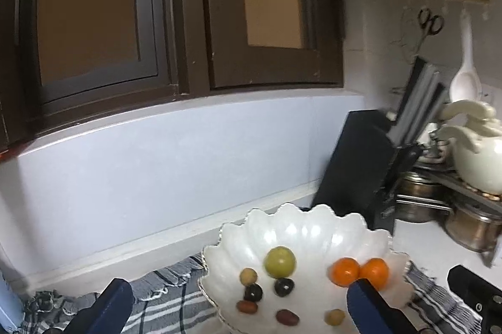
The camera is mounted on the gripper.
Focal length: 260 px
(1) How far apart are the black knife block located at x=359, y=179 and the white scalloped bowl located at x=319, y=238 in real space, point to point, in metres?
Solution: 0.120 m
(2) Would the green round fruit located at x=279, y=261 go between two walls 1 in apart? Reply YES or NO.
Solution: NO
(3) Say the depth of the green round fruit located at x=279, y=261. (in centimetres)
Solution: 36.5 cm
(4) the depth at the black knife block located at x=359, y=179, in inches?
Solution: 15.4 in
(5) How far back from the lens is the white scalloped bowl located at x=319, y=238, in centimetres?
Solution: 42.4 cm
